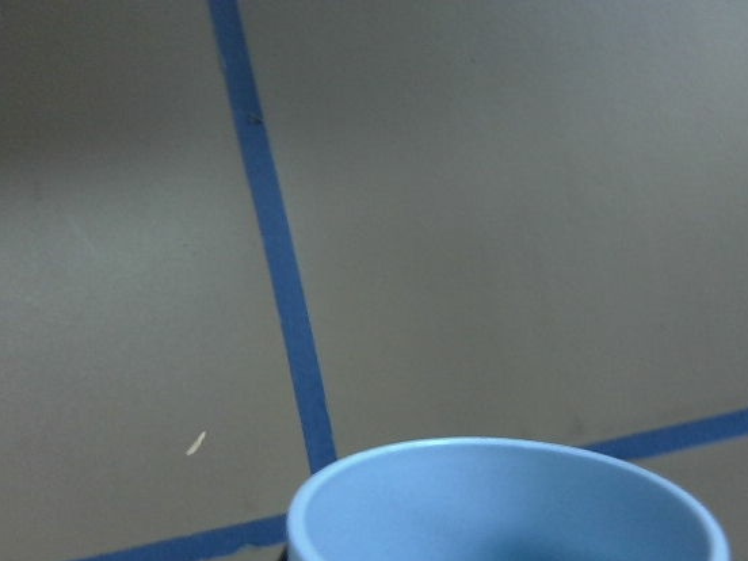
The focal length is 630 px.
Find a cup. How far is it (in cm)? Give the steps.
Position in the image: (439, 542)
Edges: (289, 544), (725, 544)
Apparent span = 725 - 289 = 436 px
Real span ~ 9.1 cm
Depth = focal length * real span / apparent span = 630 * 9.1 / 436 = 13.1 cm
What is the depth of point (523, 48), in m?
0.233
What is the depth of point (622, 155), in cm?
23.8
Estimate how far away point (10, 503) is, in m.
0.212
